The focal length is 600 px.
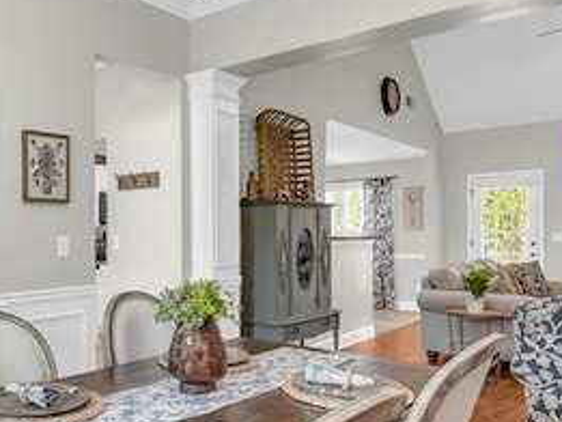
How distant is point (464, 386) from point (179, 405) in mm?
748

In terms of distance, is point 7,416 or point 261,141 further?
point 261,141

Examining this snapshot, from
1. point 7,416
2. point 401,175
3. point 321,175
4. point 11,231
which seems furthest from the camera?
point 401,175

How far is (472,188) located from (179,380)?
27.4ft

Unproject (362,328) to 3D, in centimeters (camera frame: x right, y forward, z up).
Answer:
(84, 706, -132)

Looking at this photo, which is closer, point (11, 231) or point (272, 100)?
point (11, 231)

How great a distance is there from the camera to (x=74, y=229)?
3314 mm

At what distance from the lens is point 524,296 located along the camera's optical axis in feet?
20.4

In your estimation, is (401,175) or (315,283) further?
(401,175)

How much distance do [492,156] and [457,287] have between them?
4.04m

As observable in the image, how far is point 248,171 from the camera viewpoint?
5.18m

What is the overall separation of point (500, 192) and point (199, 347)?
328 inches

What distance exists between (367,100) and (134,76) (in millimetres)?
3568

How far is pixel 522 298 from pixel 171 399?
15.2 ft

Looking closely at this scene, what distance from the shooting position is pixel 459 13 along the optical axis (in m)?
3.43

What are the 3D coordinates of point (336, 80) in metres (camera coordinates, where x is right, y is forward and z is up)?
(0.50, 6.62, 1.34)

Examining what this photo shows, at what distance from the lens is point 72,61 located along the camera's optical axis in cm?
332

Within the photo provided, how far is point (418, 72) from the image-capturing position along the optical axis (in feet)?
28.6

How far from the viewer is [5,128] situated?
291 cm

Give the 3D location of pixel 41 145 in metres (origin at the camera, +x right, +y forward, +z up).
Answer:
(-1.31, 3.11, 0.37)

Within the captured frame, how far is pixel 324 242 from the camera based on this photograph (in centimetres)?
550

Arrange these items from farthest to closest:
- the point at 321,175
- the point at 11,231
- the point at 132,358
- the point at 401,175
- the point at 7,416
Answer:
the point at 401,175 > the point at 321,175 > the point at 11,231 > the point at 132,358 > the point at 7,416

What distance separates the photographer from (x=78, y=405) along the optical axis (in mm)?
1560
